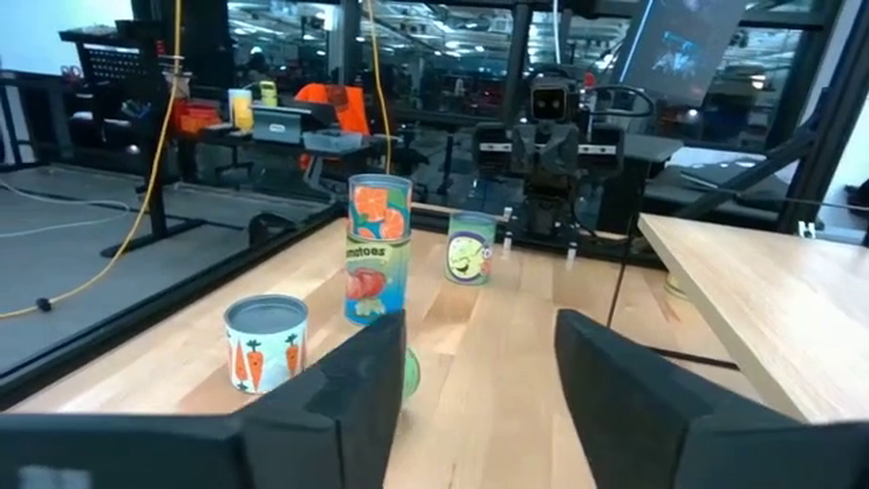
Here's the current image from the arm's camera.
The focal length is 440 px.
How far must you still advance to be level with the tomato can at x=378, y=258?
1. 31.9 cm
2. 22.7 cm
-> 1.
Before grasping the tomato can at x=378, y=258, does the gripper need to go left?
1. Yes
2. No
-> 1.
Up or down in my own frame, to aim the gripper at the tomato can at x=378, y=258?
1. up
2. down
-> 2.
